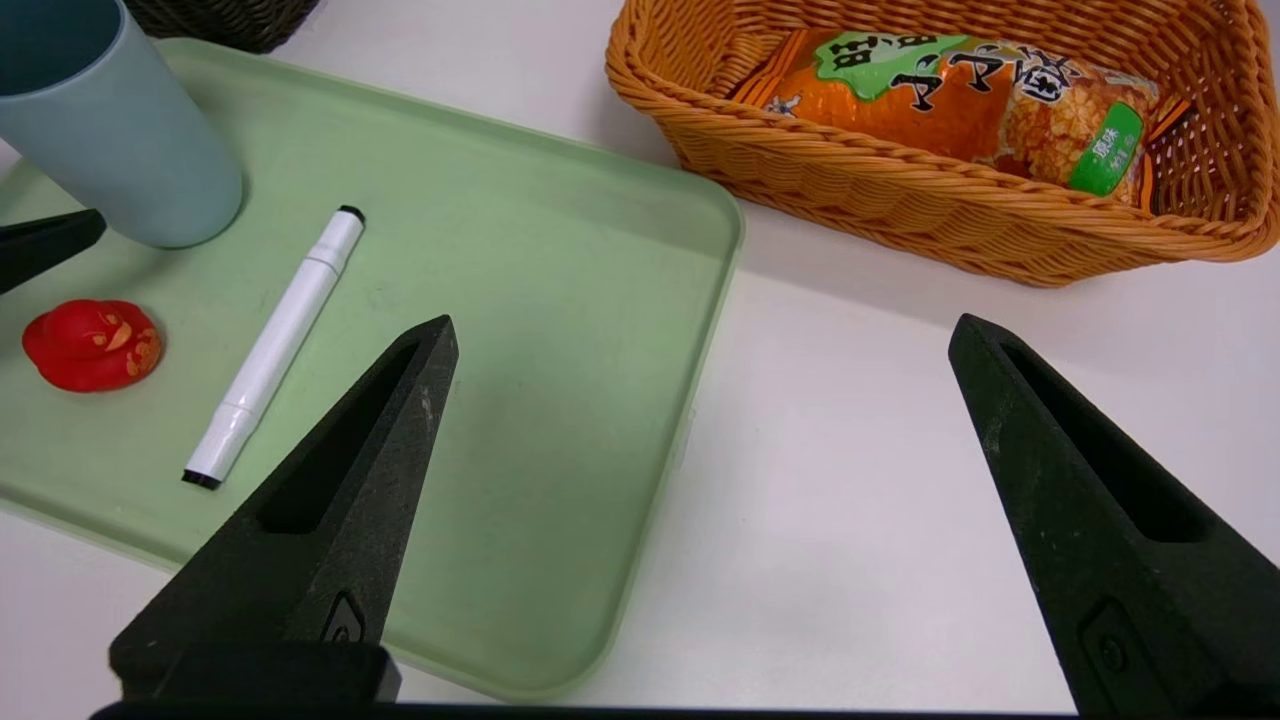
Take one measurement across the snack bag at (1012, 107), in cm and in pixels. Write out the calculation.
True size ≈ 19.7 cm
Edge pixels: (779, 47), (1143, 141)
Apparent size = √((1143 - 779)² + (141 - 47)²) = 376 px
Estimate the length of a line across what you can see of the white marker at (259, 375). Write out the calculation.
True size ≈ 14.9 cm
Edge pixels: (199, 484), (353, 207)
Apparent size = √((353 - 199)² + (484 - 207)²) = 317 px
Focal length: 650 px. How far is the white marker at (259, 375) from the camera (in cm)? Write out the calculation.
Depth = focal length · true size / apparent size = 650 · 14.9 / 317 = 30.6 cm
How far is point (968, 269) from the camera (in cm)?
34.6
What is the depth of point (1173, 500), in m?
0.077
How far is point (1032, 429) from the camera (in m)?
0.091
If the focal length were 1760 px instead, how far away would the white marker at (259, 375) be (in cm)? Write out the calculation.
Depth = focal length · true size / apparent size = 1760 · 14.9 / 317 = 82.7 cm
